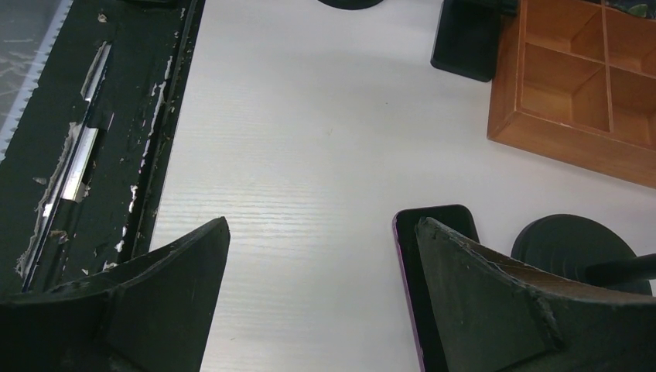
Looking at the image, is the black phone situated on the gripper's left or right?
right
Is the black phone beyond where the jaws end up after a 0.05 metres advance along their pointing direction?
yes
